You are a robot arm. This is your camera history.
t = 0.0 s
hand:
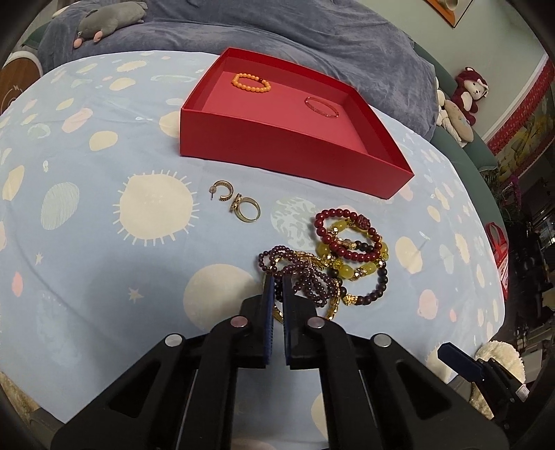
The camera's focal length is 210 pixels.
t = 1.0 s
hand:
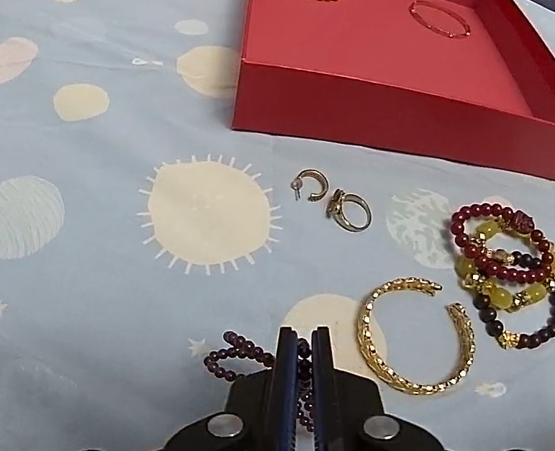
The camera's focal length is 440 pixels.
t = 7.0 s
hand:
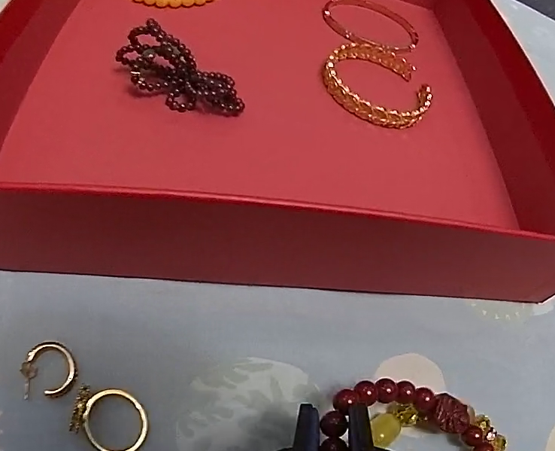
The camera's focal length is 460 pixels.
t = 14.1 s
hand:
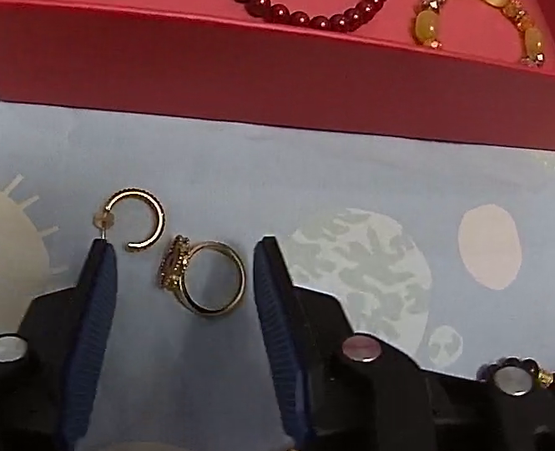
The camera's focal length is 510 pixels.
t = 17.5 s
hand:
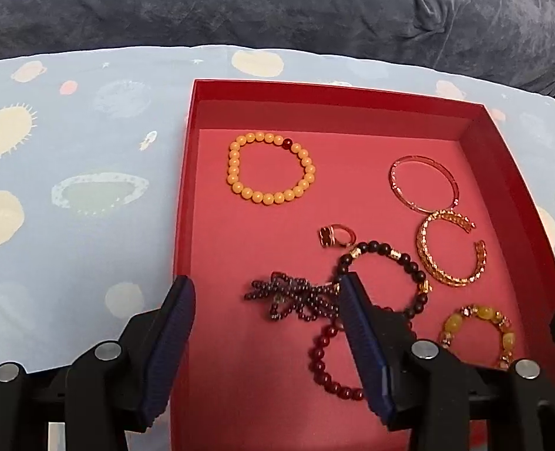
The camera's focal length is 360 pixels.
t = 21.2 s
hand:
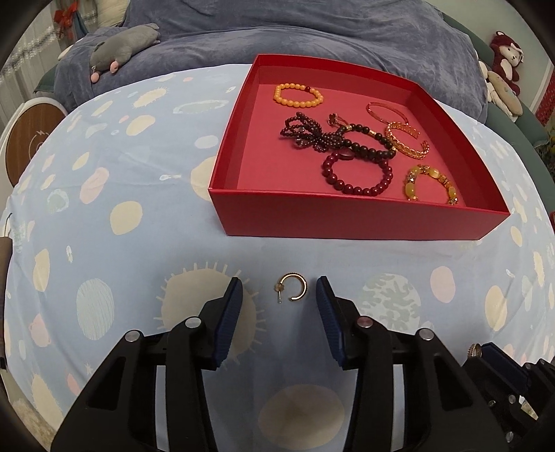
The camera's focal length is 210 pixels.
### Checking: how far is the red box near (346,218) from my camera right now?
Looks like 12 centimetres.

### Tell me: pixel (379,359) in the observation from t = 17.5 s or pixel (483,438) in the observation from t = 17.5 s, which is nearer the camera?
The closer one is pixel (379,359) in the observation from t = 17.5 s.

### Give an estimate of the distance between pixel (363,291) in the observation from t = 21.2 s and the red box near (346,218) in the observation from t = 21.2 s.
It's about 5 centimetres.

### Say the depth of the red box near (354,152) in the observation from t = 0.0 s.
Roughly 17 centimetres from the viewpoint.

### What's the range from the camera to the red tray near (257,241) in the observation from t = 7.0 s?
Approximately 13 centimetres.

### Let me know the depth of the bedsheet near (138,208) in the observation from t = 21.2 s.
15 centimetres or so.

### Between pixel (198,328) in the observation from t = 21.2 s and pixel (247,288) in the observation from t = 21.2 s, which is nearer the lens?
Pixel (198,328) in the observation from t = 21.2 s is closer.

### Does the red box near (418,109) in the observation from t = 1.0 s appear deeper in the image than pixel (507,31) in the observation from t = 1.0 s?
no

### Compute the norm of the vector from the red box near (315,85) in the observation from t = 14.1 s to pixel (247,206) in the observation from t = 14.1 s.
About 4 centimetres.

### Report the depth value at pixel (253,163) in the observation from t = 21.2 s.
I'd say 17 centimetres.

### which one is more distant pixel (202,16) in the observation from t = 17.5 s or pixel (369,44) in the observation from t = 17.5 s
It would be pixel (369,44) in the observation from t = 17.5 s.

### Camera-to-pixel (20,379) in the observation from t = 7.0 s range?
The camera is 12 centimetres from pixel (20,379) in the observation from t = 7.0 s.

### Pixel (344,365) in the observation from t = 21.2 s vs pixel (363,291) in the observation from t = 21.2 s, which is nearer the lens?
Pixel (344,365) in the observation from t = 21.2 s, I think.

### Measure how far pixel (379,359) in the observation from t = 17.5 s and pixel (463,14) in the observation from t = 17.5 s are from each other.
That's roughly 88 centimetres.

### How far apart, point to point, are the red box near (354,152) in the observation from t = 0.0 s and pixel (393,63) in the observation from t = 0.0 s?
Approximately 132 centimetres.

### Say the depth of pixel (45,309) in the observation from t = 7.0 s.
Approximately 14 centimetres.

